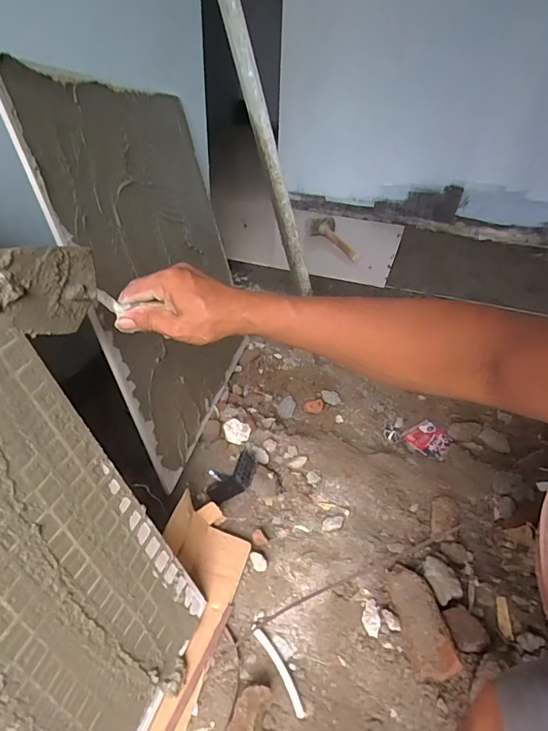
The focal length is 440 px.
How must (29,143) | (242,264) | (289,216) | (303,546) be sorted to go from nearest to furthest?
1. (29,143)
2. (303,546)
3. (289,216)
4. (242,264)

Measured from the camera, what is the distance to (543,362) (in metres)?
0.321

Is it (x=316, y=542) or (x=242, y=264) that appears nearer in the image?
(x=316, y=542)

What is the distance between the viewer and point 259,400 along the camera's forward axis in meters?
0.995

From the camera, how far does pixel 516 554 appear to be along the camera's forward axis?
0.692m

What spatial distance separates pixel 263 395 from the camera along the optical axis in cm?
101.6

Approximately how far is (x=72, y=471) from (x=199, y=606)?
0.272 meters

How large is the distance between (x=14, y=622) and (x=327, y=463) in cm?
55.1

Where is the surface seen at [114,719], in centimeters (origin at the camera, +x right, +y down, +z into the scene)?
(-16.3, 36.0, 46.5)

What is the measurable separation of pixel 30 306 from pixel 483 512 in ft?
2.446

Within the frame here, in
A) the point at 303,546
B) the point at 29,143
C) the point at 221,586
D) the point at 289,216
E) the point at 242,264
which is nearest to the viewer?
the point at 29,143

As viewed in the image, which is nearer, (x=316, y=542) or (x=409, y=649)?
(x=409, y=649)

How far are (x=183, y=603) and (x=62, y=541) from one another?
0.207 m

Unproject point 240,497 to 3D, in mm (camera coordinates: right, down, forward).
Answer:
(-57, 225, 770)

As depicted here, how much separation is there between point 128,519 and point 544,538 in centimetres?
46.5

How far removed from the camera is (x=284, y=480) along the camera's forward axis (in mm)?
805

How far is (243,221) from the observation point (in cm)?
172.1

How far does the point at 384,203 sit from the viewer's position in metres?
1.907

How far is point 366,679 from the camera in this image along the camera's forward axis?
55.0 cm

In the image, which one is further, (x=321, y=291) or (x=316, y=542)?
(x=321, y=291)

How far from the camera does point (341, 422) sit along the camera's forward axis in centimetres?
99.7

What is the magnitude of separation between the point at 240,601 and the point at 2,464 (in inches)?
14.95

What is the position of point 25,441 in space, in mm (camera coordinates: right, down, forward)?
(-228, 70, 410)
